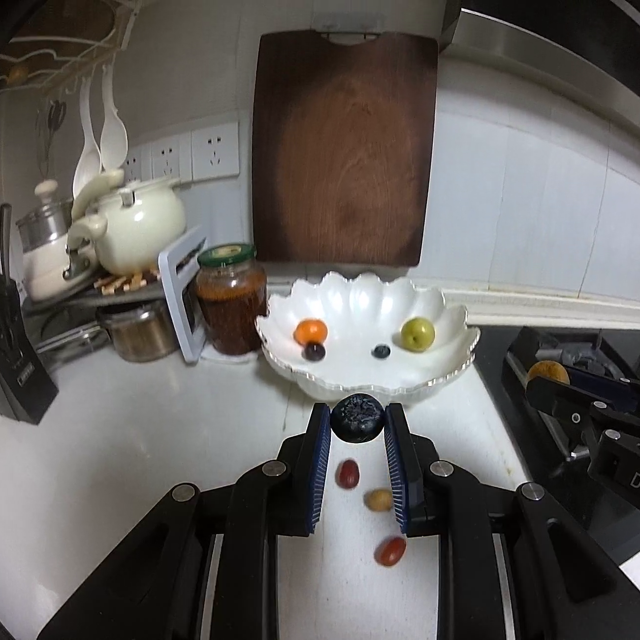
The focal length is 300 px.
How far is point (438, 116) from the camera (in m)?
0.373
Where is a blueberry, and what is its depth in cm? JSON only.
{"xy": [359, 416], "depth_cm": 11.7}
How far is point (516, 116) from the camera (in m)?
0.361
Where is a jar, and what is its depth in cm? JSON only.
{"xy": [230, 278], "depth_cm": 35.9}
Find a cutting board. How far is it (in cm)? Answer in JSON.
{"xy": [342, 134], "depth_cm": 36.8}
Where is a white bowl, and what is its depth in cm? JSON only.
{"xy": [364, 312], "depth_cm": 50.1}
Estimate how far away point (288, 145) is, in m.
0.373
